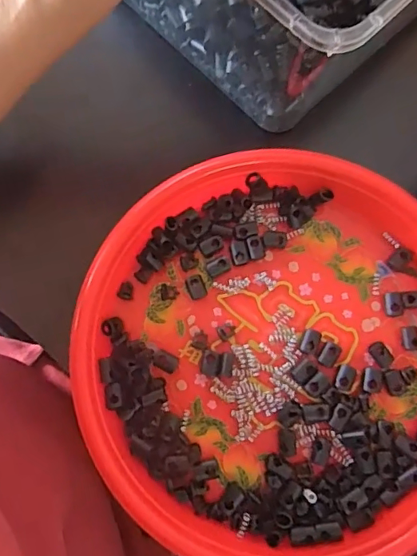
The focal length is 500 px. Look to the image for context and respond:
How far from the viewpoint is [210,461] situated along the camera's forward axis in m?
0.301

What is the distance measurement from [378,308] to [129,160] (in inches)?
10.48

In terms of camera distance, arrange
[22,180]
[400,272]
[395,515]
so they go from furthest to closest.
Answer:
[22,180] → [400,272] → [395,515]

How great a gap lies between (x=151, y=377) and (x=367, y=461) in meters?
0.134

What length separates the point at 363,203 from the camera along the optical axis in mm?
325

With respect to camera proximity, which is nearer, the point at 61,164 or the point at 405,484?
the point at 405,484

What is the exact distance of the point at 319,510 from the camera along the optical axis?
0.299 meters

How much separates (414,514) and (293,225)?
6.97 inches

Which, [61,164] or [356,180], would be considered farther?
[61,164]

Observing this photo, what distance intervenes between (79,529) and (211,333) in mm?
151

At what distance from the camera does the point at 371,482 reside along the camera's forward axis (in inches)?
11.82

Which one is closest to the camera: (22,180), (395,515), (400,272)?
(395,515)

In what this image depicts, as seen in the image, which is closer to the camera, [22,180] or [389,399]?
[389,399]

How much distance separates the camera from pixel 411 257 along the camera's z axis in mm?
326

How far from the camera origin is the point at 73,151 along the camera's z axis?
430 millimetres

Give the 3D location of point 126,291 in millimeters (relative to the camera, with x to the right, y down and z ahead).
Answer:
(-52, 9, 319)

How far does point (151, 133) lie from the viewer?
1.482 feet

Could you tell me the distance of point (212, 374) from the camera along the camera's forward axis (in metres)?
0.308

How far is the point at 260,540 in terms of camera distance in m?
0.292

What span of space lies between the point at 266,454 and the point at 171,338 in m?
0.089

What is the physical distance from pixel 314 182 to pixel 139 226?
4.57 inches

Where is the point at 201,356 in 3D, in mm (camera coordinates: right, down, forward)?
(-4, 48, 313)

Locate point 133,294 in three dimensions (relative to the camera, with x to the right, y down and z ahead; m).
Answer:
(-0.048, 0.010, 0.321)
